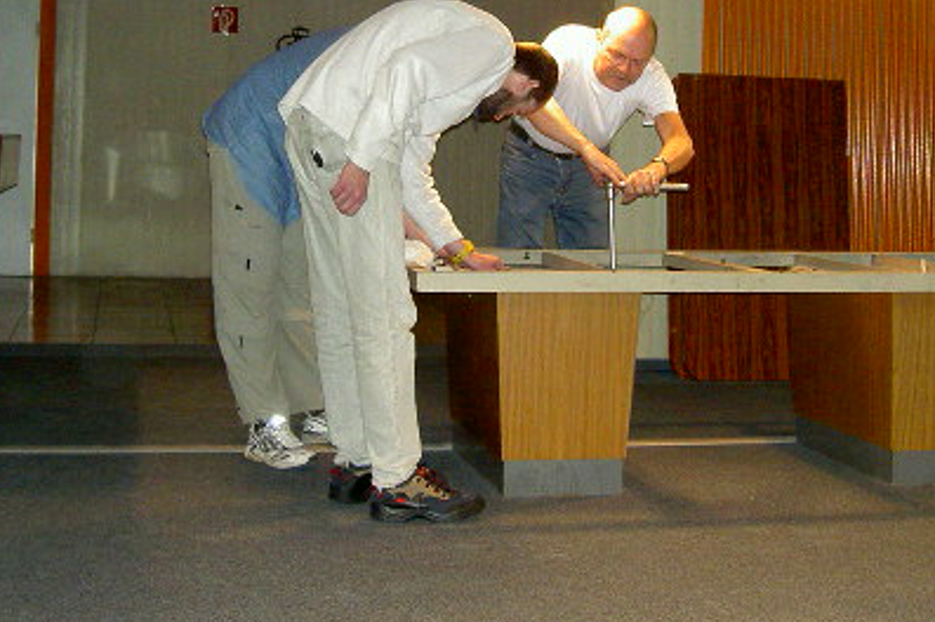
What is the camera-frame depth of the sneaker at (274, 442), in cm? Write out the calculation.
Edge pixels: (243, 455), (314, 455)
Actual size parallel to the image plane ~ 22.3 cm
Size in pixels = 314 - 243 = 71 px
Focal length ~ 1700 px
Depth = focal length * actual size / size in pixels = 1700 * 22.3 / 71 = 533.9 cm
